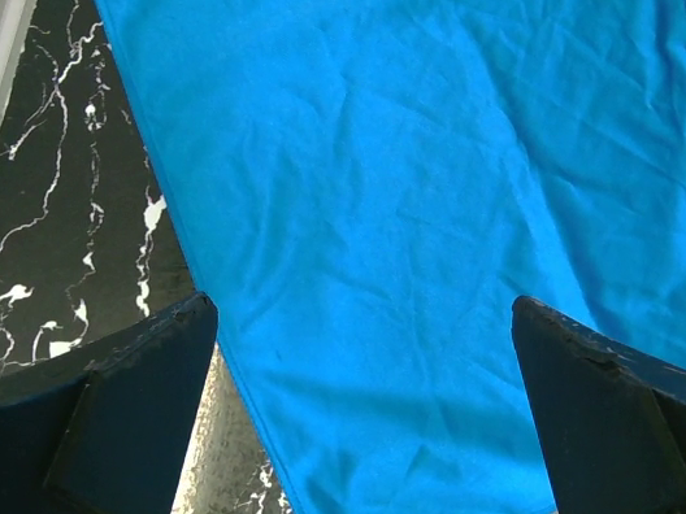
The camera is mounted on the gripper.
**Question:** Estimate the distance between the camera and the napkin at x=411, y=187. Report lengths in inches. Tell me briefly.
**Answer:** I'd say 14.5in.

**Question:** When you look at this picture and think about how far things are from the camera, which would you say is nearer, pixel x=622, y=260 or pixel x=57, y=474? Tell me briefly.
**Answer:** I'd say pixel x=57, y=474.

**Question:** does pixel x=112, y=210 sit further than 30in away from the lens
(yes/no)
**Answer:** No

